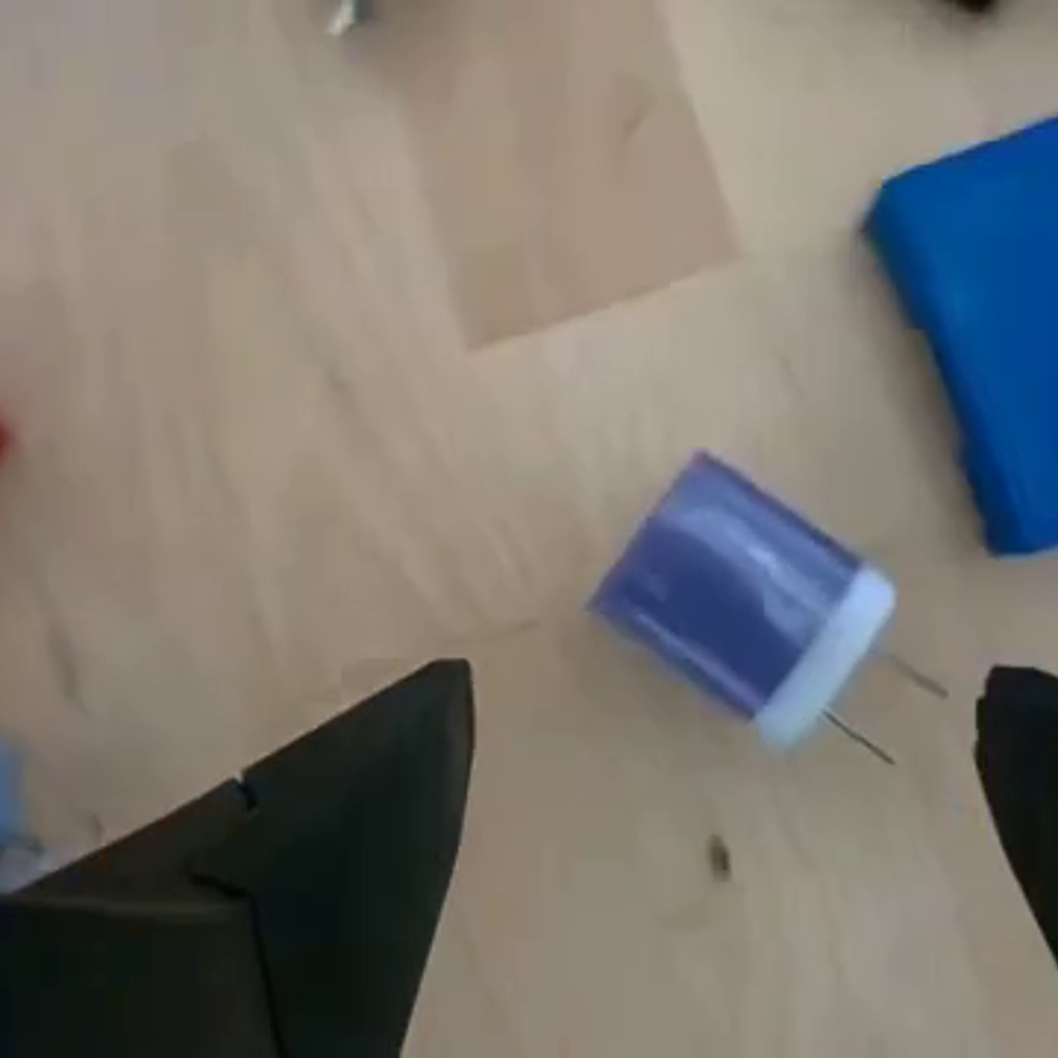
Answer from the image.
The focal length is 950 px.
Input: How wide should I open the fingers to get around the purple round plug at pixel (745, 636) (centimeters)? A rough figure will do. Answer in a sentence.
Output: The purple round plug at pixel (745, 636) measures 3 centimeters across.
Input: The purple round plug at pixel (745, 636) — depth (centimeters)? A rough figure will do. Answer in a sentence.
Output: Along the camera's viewing axis, the purple round plug at pixel (745, 636) is 12 centimeters out.
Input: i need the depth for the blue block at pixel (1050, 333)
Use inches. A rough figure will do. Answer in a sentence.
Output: Looking through the camera, the blue block at pixel (1050, 333) is about 6 inches away.
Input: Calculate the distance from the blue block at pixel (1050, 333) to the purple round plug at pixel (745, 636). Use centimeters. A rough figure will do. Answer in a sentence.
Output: The blue block at pixel (1050, 333) and the purple round plug at pixel (745, 636) sit about 7 centimeters from each other.
